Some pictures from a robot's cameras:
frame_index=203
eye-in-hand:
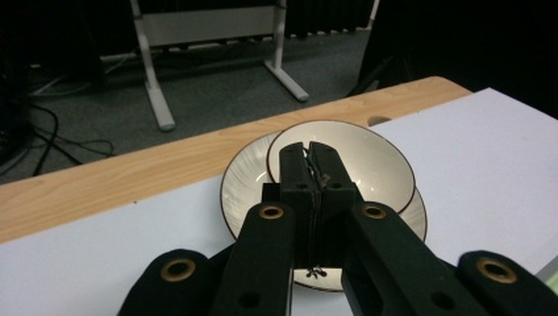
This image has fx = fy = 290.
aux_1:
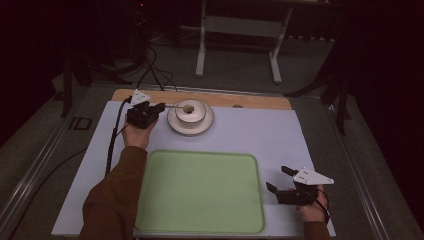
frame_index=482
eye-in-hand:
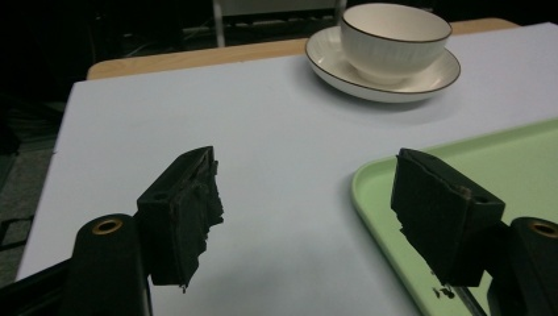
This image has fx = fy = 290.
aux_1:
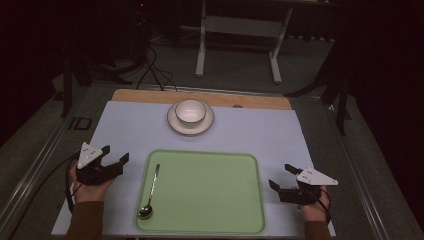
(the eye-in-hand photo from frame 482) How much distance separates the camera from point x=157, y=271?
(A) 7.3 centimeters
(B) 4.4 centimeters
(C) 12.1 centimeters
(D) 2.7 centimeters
A
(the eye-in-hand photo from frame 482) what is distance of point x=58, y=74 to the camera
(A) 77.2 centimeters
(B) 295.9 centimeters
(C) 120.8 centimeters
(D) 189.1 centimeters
C
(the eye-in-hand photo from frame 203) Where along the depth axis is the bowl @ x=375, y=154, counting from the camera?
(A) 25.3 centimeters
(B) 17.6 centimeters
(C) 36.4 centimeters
A
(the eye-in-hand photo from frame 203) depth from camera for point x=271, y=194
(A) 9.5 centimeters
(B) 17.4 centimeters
A
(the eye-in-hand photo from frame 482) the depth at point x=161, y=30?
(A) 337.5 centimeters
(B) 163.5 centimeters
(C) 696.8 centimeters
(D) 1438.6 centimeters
B
